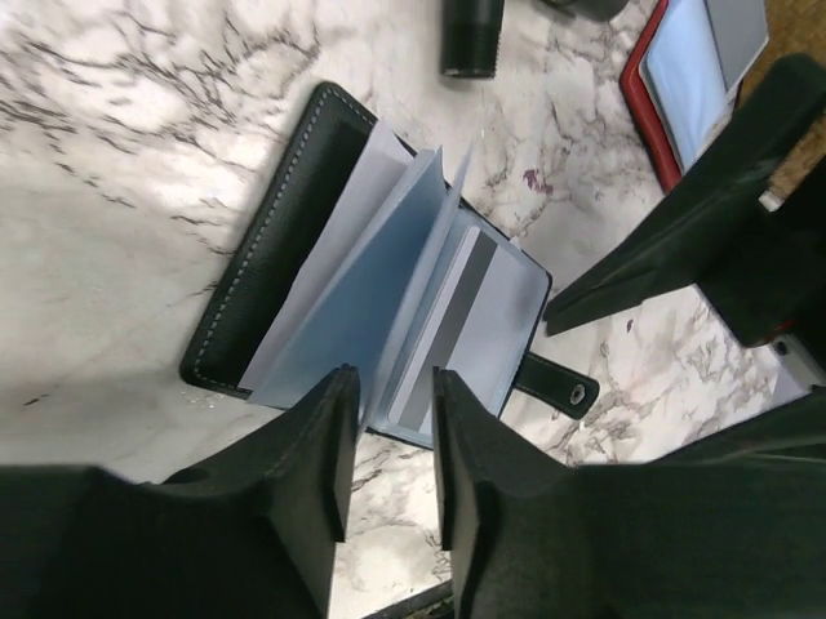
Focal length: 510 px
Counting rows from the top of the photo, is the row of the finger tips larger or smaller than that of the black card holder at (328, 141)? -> larger
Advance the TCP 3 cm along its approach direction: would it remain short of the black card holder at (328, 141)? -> yes
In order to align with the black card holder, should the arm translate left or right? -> left
